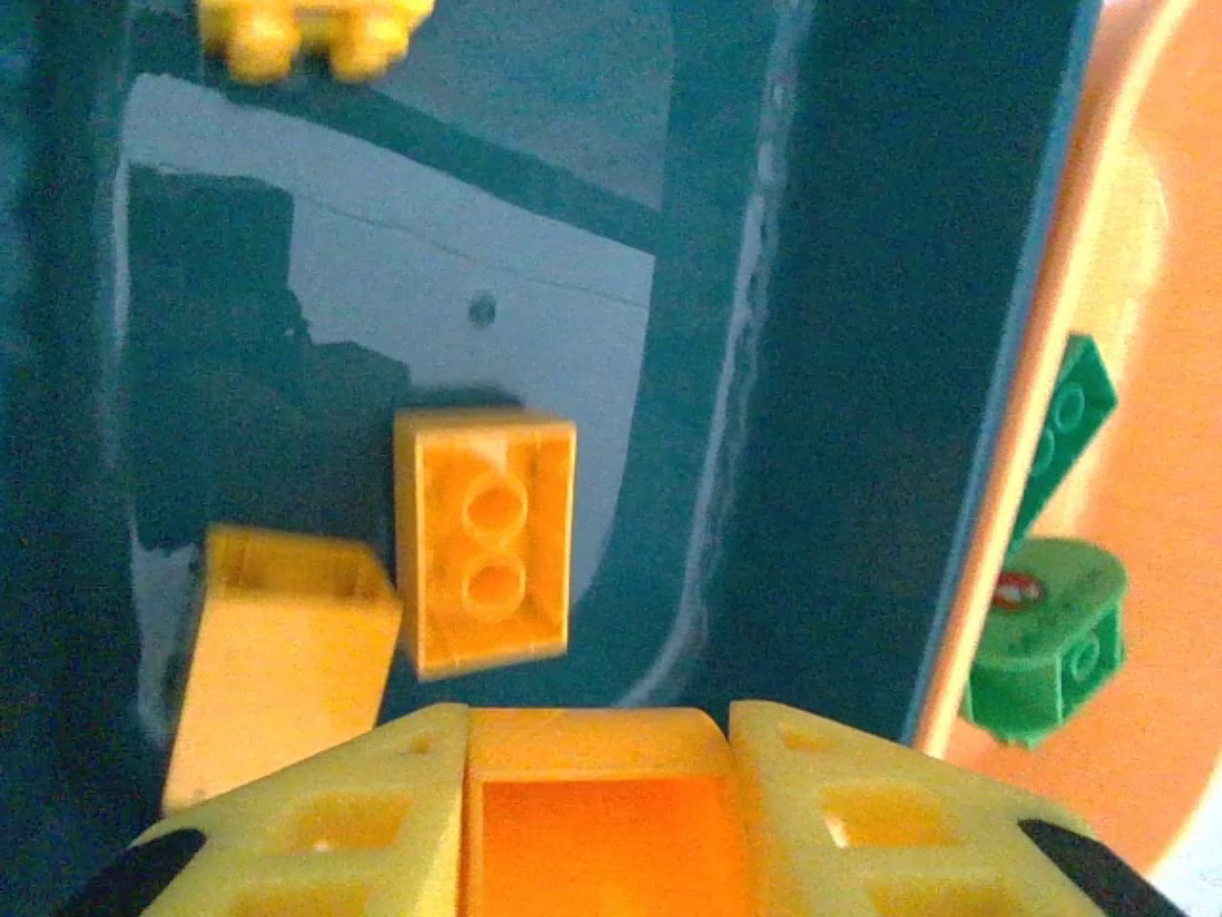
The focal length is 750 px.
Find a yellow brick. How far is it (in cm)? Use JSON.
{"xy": [487, 541], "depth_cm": 14.5}
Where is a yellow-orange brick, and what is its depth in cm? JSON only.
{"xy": [596, 805], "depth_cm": 8.6}
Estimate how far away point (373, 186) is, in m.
0.141
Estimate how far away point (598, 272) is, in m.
0.168
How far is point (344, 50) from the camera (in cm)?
11.7
